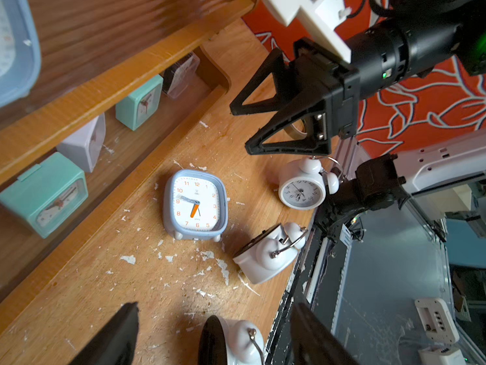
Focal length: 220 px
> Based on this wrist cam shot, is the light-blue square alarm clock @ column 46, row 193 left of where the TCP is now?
yes
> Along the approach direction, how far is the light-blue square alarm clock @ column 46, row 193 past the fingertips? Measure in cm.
10.4 centimetres
